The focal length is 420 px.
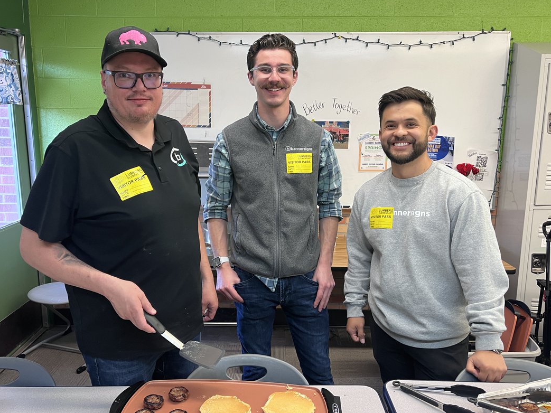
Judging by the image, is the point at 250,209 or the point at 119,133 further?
the point at 250,209

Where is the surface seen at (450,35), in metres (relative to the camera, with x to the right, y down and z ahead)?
(1.27, -1.24, 3.08)

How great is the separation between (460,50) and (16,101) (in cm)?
318

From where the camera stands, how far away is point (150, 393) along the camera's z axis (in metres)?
1.13

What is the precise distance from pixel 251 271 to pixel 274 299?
0.16 m

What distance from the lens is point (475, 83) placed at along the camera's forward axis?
10.3 ft

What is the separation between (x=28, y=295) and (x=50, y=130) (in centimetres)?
128

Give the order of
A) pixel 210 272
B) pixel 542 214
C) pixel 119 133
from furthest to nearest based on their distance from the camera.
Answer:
pixel 542 214 > pixel 210 272 > pixel 119 133

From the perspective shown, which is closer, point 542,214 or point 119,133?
point 119,133

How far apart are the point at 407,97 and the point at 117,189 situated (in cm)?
103

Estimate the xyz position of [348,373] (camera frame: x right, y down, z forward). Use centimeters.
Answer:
(49, 111, 280)

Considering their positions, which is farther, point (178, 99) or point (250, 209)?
point (178, 99)

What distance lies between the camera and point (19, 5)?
3025 mm

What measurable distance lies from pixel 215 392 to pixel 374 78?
263 cm

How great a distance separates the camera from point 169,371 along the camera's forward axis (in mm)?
1448

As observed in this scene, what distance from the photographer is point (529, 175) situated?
114 inches

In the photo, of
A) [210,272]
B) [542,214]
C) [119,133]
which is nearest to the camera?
[119,133]

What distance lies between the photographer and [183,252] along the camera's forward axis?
134cm

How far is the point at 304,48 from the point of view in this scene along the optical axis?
3.11m

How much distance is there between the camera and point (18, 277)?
3101 millimetres

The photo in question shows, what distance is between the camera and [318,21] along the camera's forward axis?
10.2 feet

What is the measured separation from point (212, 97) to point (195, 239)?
200 centimetres

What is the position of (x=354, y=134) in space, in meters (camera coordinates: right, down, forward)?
(0.60, -0.55, 3.21)
